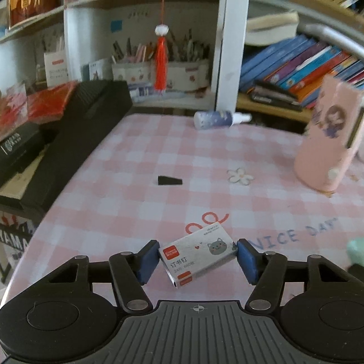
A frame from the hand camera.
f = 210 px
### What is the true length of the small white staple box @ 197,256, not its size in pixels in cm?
5.0

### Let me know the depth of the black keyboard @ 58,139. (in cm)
27.7

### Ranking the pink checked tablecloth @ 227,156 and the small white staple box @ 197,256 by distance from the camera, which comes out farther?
pink checked tablecloth

